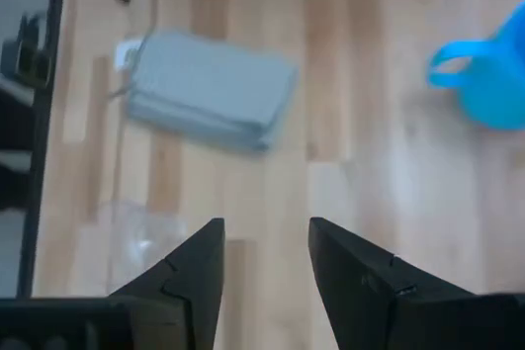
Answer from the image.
| the handle at <458, 48> forward separation from the gripper tips along the gripper's pointing direction (inches) | 6.6 |
| the blue mug forward separation from the gripper tips along the gripper's pointing direction (inches) | 6.0 |
| shift to point the fingers at the blue mug (inches; use signs: + is right and up) | 7.5, 1.4 |
| the handle at <458, 48> horizontal side vs hand | right |
